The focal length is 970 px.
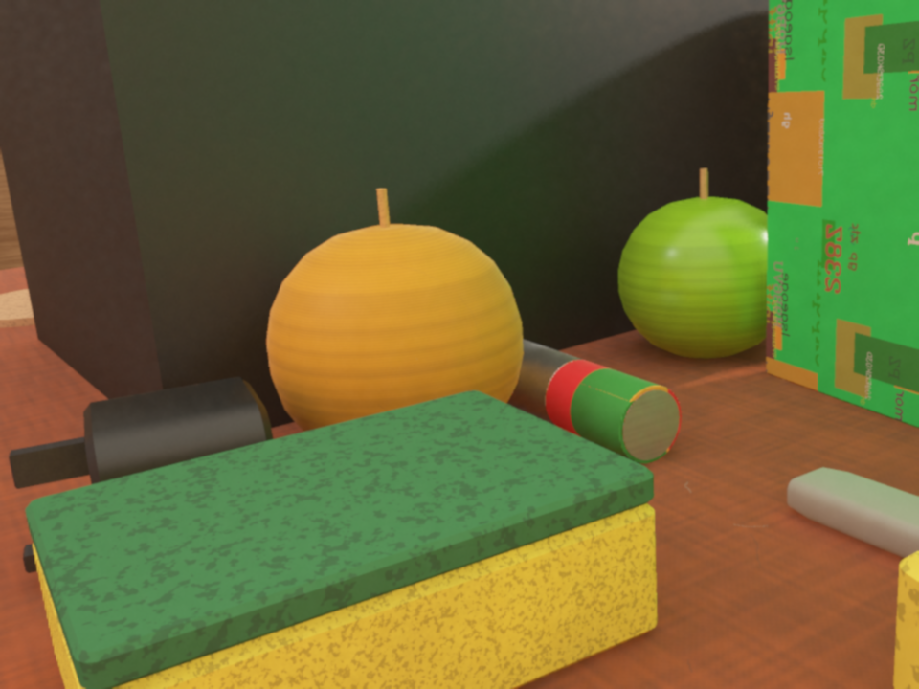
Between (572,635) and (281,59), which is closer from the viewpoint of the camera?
(572,635)

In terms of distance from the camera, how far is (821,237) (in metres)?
0.283

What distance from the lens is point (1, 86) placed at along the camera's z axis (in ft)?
1.291

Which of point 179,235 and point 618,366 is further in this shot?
point 618,366

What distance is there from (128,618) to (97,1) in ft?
0.604

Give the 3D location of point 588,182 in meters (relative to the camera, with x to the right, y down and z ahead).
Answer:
(0.048, -0.060, 0.357)

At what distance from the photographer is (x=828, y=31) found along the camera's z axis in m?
0.268

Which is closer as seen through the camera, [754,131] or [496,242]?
[496,242]

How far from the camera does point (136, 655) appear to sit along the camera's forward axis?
0.417 ft

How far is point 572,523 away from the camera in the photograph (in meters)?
0.161

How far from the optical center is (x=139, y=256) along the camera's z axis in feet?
0.894

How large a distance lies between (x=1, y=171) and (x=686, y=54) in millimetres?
2570

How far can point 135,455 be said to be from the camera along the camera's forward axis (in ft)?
0.676

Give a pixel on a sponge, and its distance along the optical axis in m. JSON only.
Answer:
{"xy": [354, 558], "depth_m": 0.145}

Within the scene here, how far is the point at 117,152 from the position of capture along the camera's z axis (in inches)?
10.59

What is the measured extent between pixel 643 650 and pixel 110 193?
20.2 cm

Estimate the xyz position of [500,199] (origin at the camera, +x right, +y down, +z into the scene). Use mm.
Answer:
(14, -50, 336)

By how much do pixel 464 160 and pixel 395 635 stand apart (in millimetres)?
207
